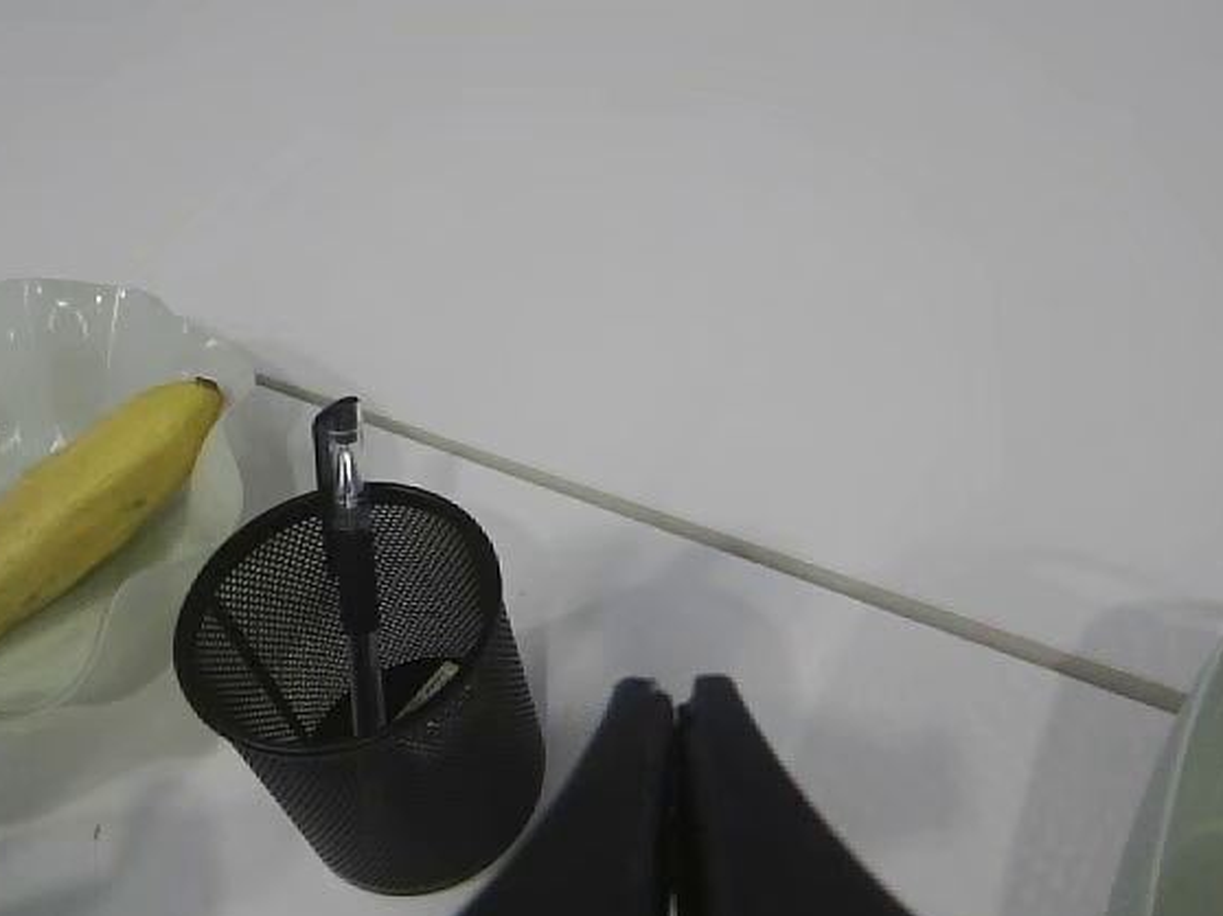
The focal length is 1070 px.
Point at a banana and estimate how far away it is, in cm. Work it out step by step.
Location: (82, 507)
Edges: (46, 459), (118, 549)
Span in the image = sqrt((118 - 46)^2 + (549 - 459)^2) = 115 px
Real span ≈ 4.1 cm
Distance from the camera = focal length * real span / span in the image = 1070 * 4.1 / 115 = 38.1 cm
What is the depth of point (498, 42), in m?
0.662
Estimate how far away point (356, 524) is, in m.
0.296
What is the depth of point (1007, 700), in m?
0.368
